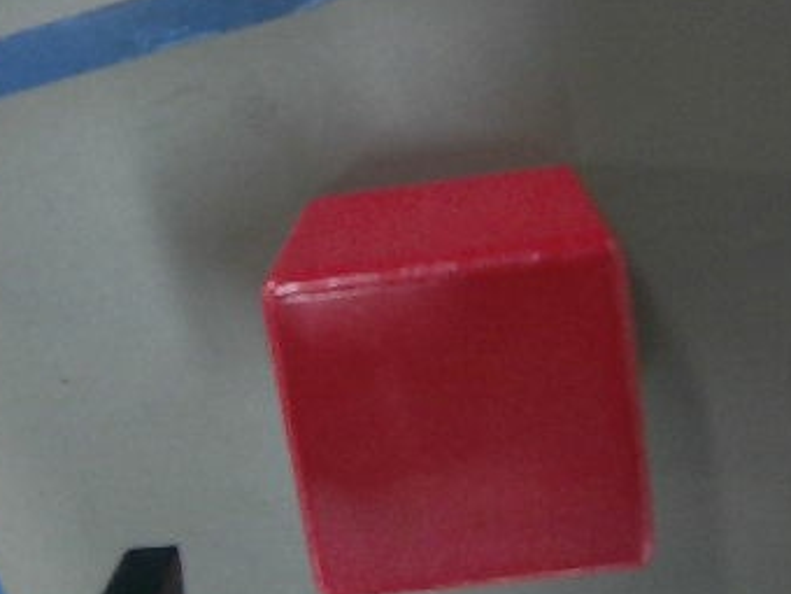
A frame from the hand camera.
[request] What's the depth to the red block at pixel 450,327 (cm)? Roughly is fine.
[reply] Depth: 15 centimeters.
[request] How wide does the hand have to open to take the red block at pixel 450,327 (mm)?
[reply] Somewhere near 49 millimeters.
